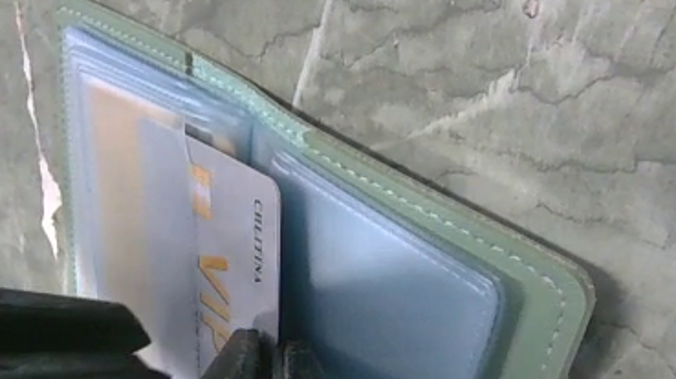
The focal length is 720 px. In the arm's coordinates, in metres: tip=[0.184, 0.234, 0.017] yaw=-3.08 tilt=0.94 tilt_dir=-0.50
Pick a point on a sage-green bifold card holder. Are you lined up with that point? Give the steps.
Sage-green bifold card holder: at (440, 319)
Spot straight below the gripper: (307, 330)
Error right in the image ≈ 0.033 m
Error up in the image ≈ 0.017 m
Image right, in the arm's axes = (cos(yaw), sin(yaw)) = (cos(-3.08), sin(-3.08)) = (-0.998, -0.062)
Image up, in the arm's axes = (-sin(yaw), cos(yaw)) = (0.062, -0.998)
Move = error right · image right + error up · image up = 0.033 · (-0.998, -0.062) + 0.017 · (0.062, -0.998) = (-0.032, -0.019) m
New position = tip + move = (0.184, 0.234) + (-0.032, -0.019) = (0.152, 0.215) m
Distance to move = √((-0.032)² + (-0.019)²) = 0.037 m
Lined up (within 0.02 m)? 0.037 ≥ 0.02, so no
